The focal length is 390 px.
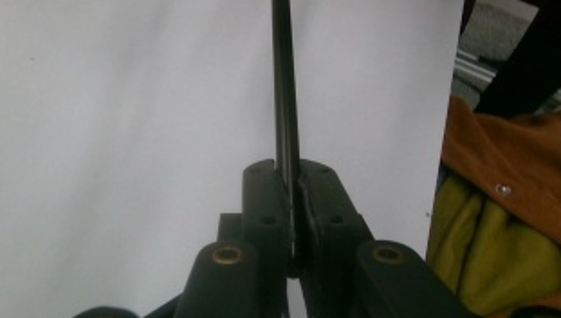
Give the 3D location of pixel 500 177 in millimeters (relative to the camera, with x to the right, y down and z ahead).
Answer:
(156, 14, 290)

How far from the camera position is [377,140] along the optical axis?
229 mm

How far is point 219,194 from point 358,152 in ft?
0.271

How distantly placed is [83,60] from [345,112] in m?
0.147

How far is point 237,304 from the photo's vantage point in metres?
0.058

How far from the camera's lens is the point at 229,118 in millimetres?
209

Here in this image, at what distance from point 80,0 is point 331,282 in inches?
8.70

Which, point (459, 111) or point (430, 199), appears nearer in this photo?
point (430, 199)

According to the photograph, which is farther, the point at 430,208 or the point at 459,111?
the point at 459,111

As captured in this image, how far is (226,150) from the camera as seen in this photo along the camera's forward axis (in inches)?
7.86

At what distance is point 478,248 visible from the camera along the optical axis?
0.268 metres

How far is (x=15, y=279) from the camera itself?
0.147 metres

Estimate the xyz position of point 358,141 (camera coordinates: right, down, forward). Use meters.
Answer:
(0.043, -0.010, 0.225)

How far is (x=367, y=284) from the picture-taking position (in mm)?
65

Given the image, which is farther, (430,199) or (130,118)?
(430,199)

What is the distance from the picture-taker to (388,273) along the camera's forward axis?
65mm

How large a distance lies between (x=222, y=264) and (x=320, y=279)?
0.067 ft

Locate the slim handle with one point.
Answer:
[282,60]
